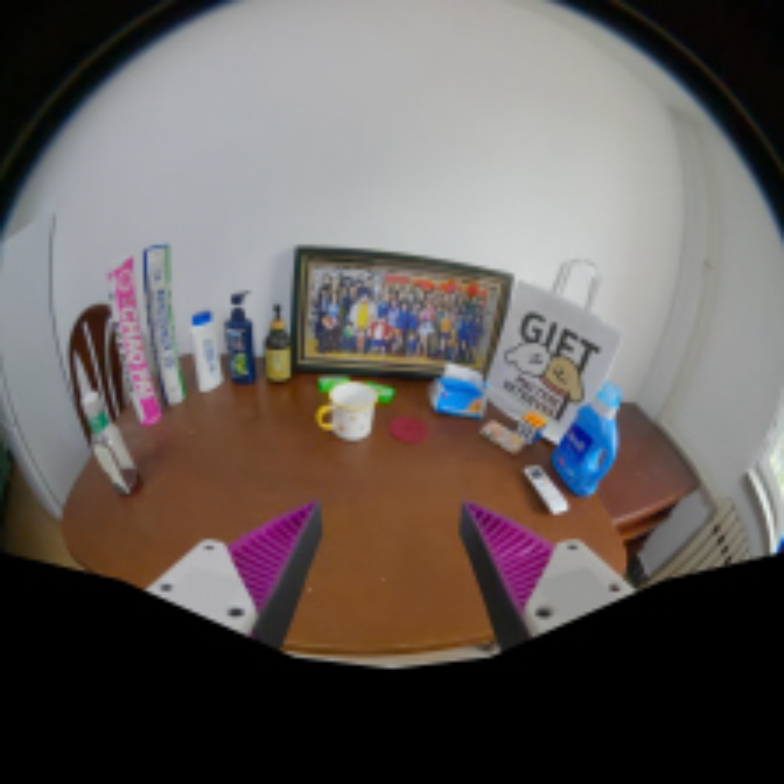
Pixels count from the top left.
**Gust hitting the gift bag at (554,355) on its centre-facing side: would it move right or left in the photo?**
right

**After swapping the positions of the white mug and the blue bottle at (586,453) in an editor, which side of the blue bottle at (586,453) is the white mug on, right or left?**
right

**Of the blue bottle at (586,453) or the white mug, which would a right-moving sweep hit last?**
the blue bottle

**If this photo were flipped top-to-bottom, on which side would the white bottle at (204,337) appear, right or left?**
left

